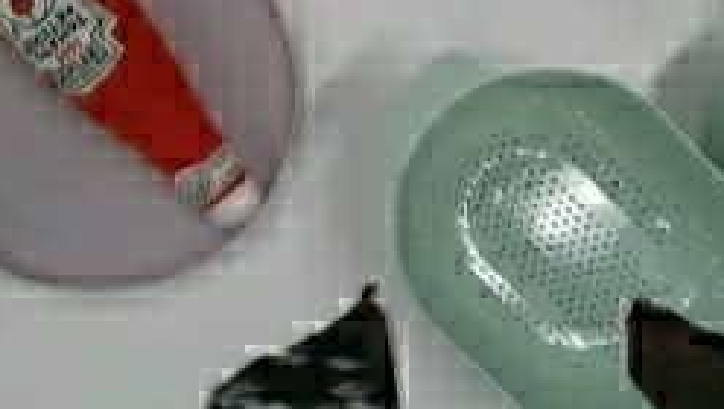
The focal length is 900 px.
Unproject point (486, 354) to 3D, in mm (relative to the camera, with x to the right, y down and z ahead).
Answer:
(73, 88, 536)

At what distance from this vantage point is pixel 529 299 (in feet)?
1.821

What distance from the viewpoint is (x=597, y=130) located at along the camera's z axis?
530 mm

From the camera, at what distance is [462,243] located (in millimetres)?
550

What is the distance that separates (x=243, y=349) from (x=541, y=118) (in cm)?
23.2

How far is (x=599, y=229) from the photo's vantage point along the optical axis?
0.551 meters

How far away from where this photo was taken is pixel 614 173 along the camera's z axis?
0.539 m

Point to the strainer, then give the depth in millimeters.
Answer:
(585, 197), 549 millimeters

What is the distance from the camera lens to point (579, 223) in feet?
1.811

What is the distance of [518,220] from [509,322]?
62mm

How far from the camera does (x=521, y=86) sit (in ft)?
1.718

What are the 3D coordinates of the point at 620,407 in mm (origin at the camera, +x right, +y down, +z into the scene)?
(152, 119, 539)

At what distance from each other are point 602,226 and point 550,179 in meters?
0.042

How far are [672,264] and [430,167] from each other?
15.5 centimetres

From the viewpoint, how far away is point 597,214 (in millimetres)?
550
